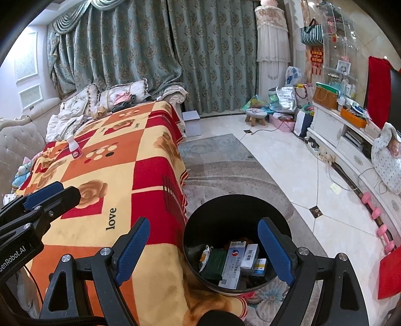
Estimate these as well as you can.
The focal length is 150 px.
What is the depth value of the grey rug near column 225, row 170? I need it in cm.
~111.8 cm
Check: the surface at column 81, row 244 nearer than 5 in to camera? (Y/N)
N
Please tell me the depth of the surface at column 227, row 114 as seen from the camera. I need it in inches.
~81.5 in
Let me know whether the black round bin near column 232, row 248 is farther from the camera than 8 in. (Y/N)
Y
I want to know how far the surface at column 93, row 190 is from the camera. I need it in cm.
~34.8 cm
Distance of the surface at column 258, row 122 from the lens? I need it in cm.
~173.0 cm
